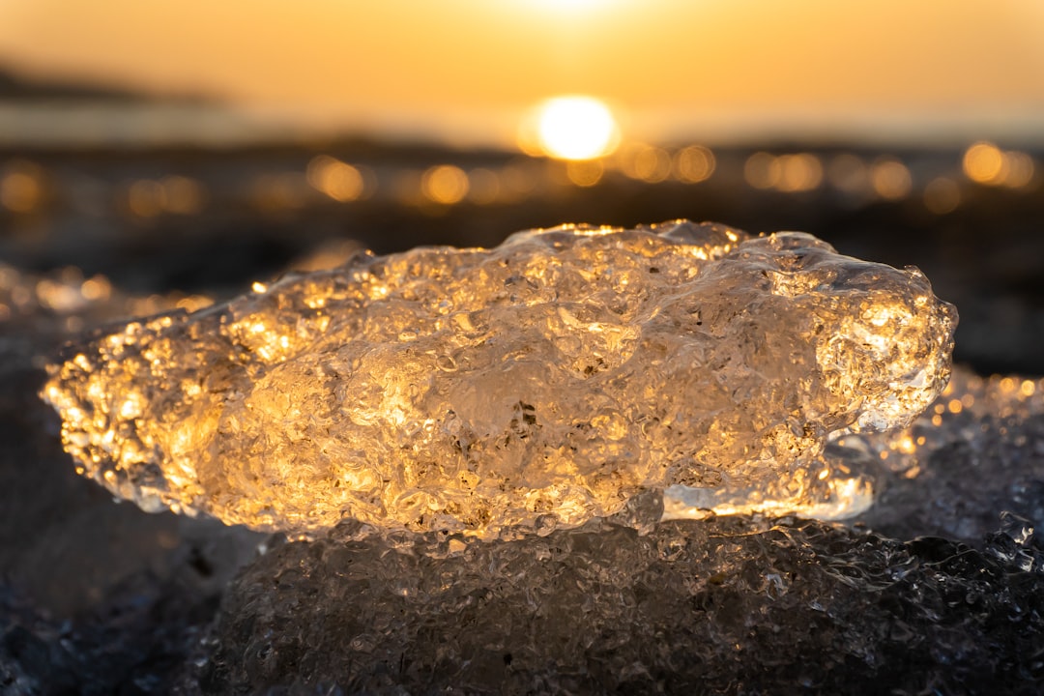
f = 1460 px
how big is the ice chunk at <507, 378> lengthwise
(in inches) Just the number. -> 7.7
